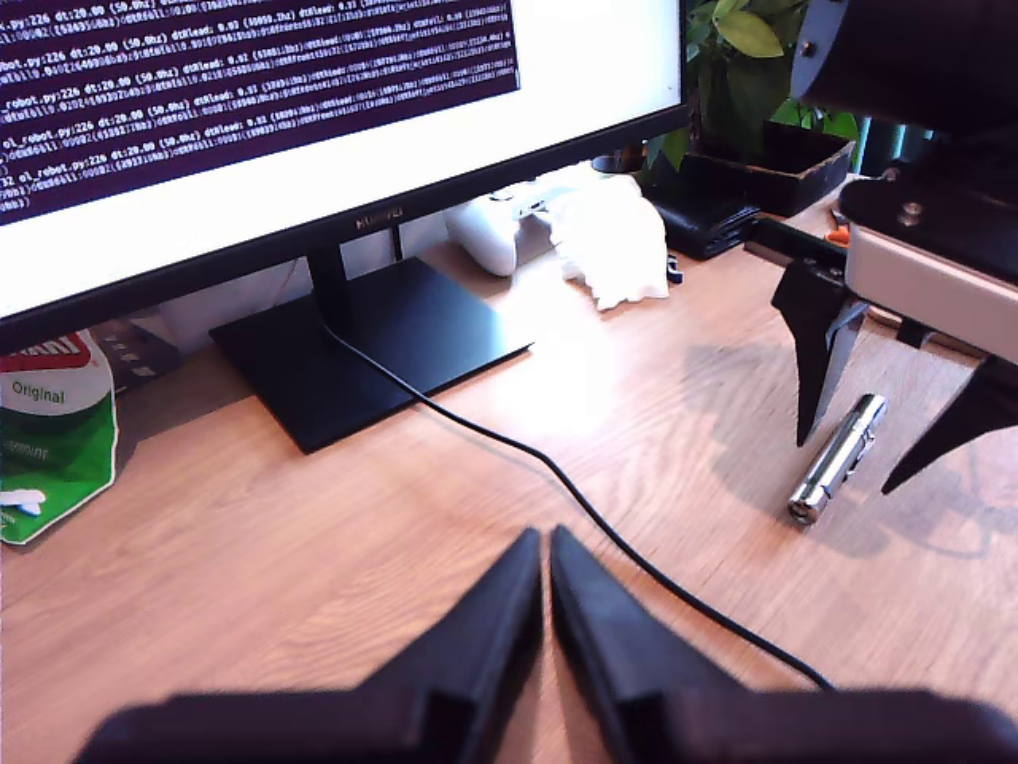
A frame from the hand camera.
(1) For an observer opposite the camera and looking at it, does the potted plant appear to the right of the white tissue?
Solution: no
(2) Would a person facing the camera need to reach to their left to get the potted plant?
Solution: yes
